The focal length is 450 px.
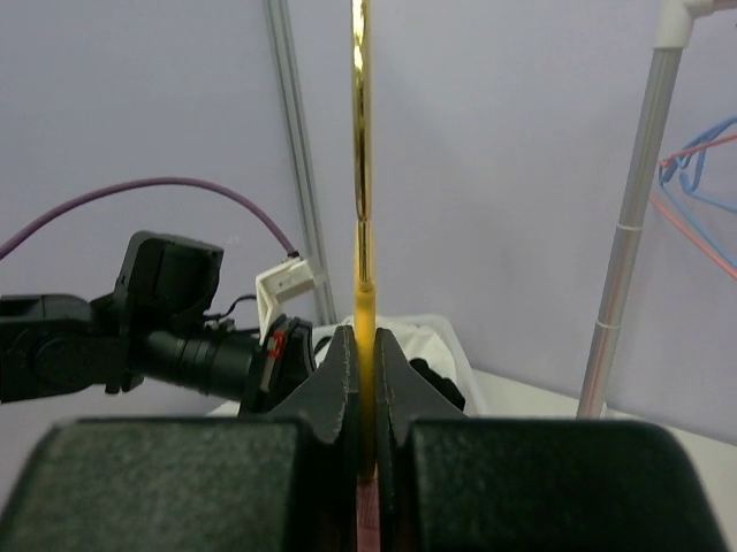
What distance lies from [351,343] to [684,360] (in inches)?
26.07

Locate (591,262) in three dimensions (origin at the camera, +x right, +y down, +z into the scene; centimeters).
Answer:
(31.4, -2.6, 64.5)

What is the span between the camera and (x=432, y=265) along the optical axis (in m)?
0.825

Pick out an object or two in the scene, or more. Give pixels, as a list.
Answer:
- half-bared yellow hanger [359,173]

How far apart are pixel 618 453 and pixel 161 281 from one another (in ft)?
1.210

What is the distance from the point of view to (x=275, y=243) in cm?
91.9

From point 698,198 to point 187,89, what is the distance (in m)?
0.751

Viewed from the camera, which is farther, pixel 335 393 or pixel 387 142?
pixel 387 142

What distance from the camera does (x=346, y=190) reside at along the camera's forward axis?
0.887 metres

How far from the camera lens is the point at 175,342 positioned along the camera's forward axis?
1.180ft

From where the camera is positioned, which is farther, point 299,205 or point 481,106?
point 299,205

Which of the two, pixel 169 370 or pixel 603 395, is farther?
pixel 603 395

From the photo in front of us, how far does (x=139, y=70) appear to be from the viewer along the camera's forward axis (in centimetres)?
66.8

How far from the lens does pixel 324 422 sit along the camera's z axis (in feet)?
0.245

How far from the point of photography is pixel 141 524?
0.096ft

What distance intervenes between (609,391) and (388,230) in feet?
1.514

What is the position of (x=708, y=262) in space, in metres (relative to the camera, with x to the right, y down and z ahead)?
(0.418, -0.023, 0.556)

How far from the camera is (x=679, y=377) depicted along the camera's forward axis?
2.058 ft
